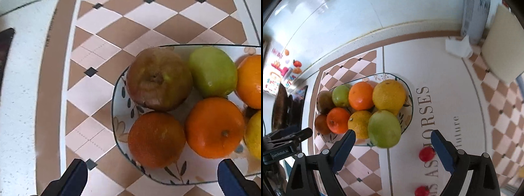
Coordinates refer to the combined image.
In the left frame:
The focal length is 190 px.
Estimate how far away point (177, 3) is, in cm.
26.5
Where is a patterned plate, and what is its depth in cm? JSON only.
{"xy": [121, 96], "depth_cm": 21.0}
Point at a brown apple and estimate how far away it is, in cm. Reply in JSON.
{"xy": [160, 79], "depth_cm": 16.6}
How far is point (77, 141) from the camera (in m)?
0.225
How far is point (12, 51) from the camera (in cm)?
26.0
